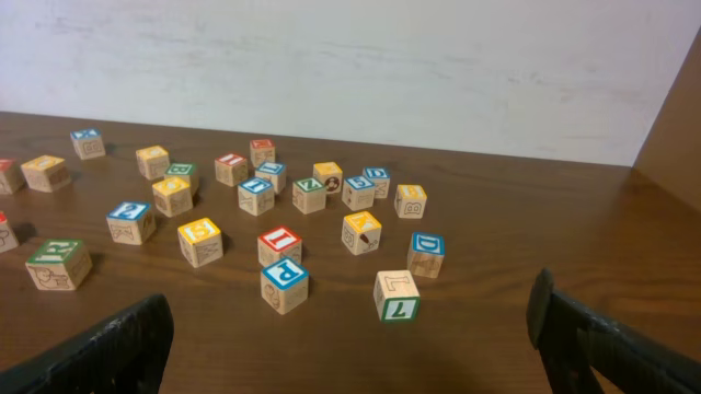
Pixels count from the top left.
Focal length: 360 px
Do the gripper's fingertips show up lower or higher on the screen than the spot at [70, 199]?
lower

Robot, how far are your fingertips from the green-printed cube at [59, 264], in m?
0.293 m

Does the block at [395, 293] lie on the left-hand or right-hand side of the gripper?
right

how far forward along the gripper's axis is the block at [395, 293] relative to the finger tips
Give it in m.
0.158 m

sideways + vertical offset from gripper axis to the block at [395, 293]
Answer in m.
0.039 m to the right and 0.121 m down

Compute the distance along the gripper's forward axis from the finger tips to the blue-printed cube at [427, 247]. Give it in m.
0.219 m

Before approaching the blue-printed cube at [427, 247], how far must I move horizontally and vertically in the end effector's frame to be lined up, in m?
0.076 m to the right and 0.117 m down

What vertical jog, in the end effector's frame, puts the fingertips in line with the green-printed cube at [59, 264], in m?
0.094 m down

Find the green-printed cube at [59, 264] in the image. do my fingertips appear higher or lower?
lower

